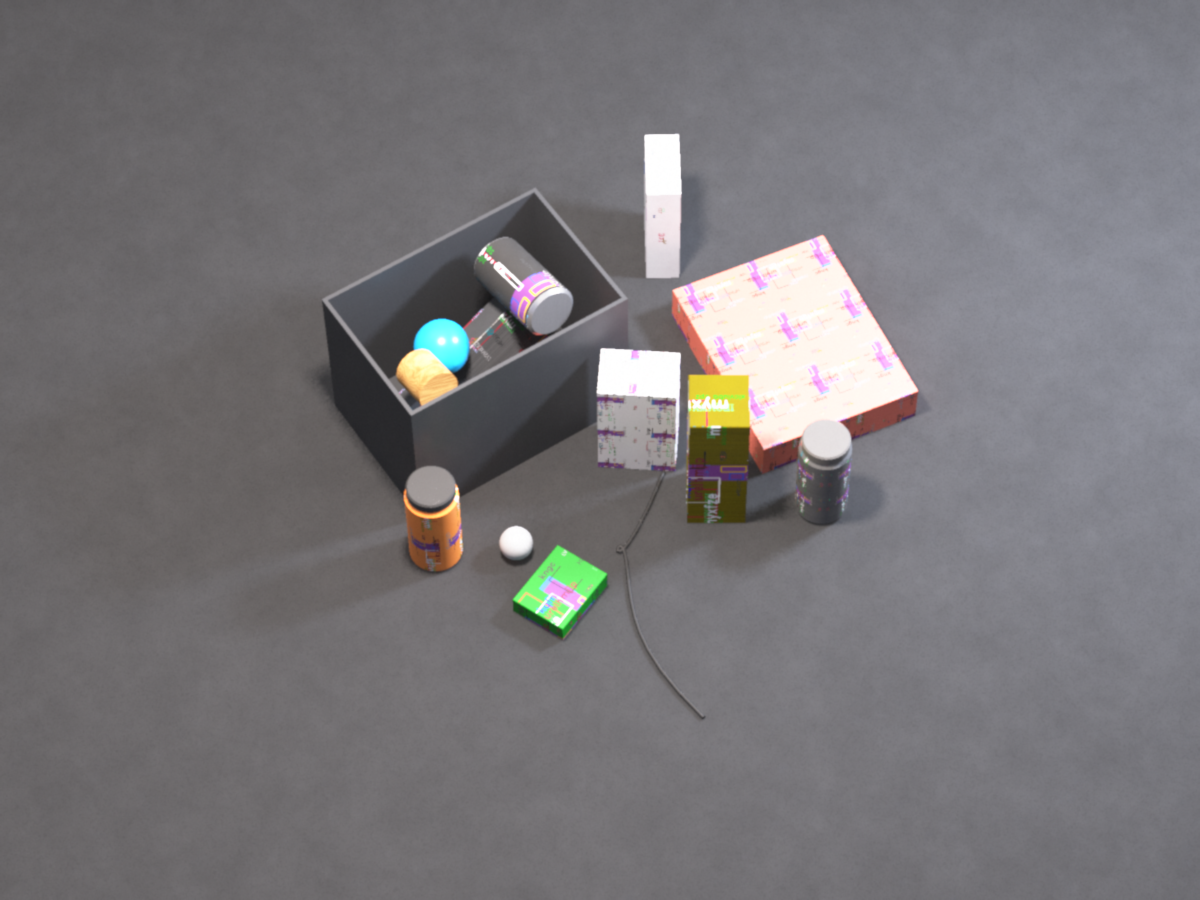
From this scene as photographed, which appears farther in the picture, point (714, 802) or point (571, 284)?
point (571, 284)

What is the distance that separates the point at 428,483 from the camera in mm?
4016

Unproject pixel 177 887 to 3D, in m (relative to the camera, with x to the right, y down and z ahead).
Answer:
(-0.475, 0.492, 3.887)

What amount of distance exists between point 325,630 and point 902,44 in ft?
3.785

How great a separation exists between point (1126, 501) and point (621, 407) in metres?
0.624

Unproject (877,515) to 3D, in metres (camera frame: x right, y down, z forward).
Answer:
(0.334, 0.079, 4.157)

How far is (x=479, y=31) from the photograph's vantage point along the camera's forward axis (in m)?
4.587

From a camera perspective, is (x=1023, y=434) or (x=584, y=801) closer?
(x=584, y=801)

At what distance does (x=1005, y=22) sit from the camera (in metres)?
4.589

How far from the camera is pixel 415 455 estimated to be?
4.046 meters

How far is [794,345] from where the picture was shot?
4.232 metres

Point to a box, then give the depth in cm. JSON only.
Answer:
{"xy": [795, 348], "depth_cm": 422.9}

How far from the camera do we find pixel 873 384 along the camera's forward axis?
4.199m

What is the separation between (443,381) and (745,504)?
39.3 cm

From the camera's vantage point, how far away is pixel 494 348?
4.166m

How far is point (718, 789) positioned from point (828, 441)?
430 millimetres

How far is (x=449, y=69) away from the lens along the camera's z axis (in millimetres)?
4551
